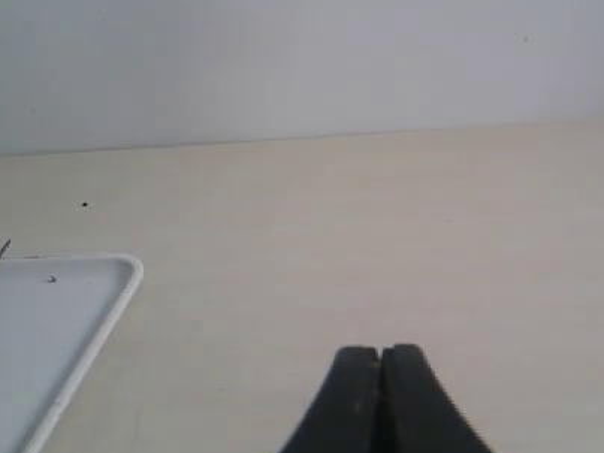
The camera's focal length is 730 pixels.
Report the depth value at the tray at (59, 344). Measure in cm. 46.3 centimetres
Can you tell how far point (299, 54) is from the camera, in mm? 625 millimetres
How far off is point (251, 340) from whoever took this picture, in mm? 443 millimetres
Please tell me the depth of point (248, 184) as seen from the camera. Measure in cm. 62.0 centimetres
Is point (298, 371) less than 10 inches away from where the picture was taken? no
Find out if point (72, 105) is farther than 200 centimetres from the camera no
